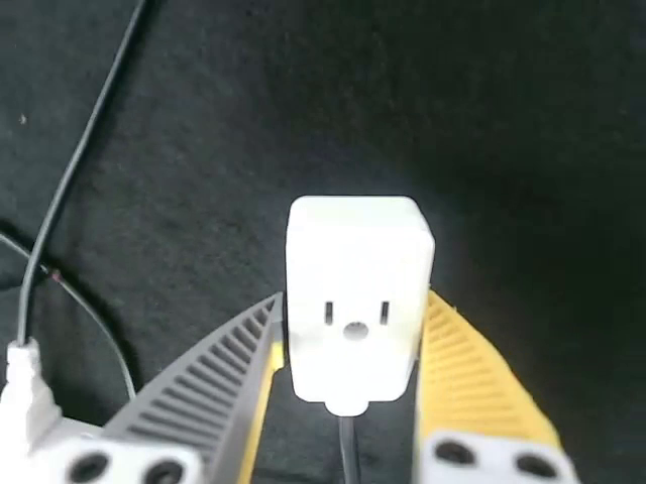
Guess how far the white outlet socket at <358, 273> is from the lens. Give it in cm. Around 10.4 cm.
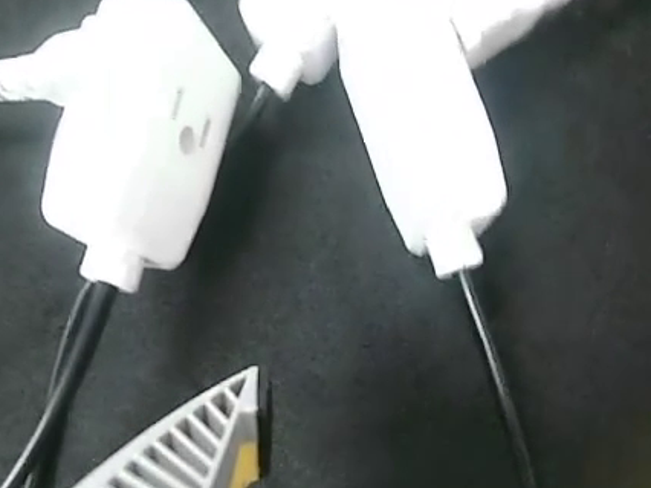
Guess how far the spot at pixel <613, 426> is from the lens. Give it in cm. Around 14.7 cm.
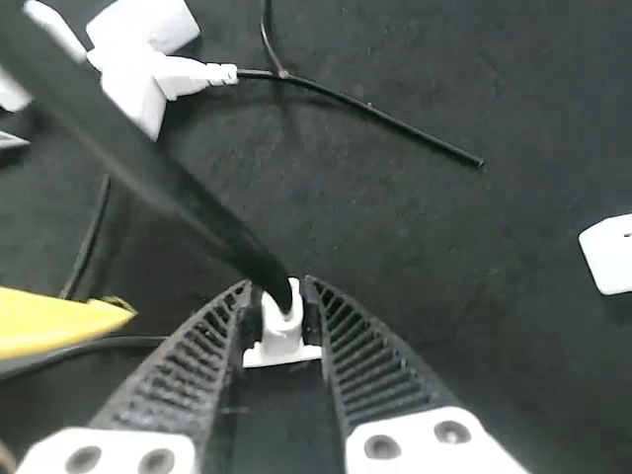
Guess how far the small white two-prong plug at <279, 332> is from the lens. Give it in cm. Around 12.4 cm.
